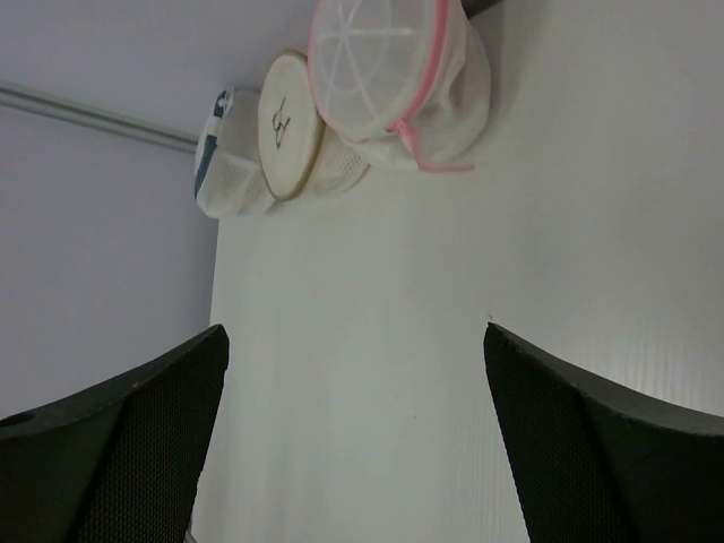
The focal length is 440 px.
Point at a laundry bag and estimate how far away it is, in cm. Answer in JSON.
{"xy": [401, 68], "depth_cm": 31.8}
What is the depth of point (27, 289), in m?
0.701
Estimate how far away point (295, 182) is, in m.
0.481
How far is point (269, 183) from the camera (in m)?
0.536
